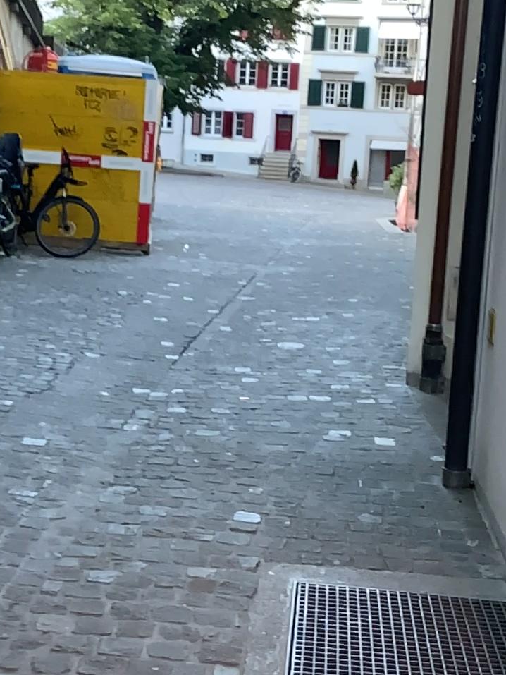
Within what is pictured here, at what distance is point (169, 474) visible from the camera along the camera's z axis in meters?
4.42

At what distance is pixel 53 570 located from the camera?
336 centimetres

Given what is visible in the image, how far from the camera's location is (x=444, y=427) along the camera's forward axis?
486cm

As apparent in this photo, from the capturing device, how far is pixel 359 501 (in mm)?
4231
